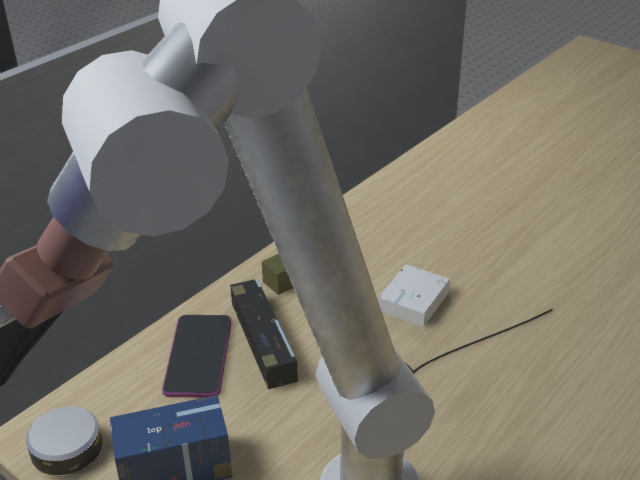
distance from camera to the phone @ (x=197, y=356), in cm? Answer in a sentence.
Its depth is about 118.4 centimetres.
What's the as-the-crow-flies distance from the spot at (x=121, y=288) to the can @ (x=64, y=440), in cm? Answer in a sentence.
I get 63.3 centimetres.
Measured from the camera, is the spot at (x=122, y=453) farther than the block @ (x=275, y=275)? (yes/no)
No.
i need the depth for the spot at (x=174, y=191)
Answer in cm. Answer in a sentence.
The depth is 55.3 centimetres.
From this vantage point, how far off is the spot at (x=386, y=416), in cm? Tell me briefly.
84.3 centimetres.
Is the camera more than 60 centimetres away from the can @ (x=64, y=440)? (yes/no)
Yes.
